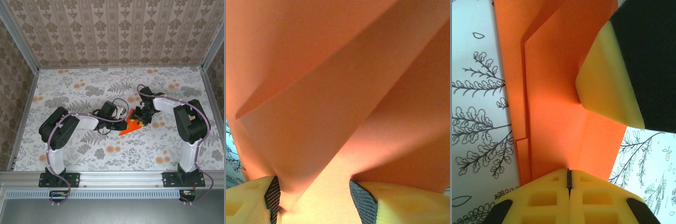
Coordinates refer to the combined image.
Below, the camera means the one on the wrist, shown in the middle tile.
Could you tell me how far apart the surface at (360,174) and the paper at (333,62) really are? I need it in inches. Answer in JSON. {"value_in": 2}
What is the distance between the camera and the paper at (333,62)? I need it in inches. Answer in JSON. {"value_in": 2}
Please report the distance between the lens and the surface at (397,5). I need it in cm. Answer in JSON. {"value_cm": 5}
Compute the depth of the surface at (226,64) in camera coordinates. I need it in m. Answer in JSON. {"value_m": 0.07}
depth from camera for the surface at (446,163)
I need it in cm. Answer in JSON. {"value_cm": 7}
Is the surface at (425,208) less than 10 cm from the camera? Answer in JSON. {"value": true}
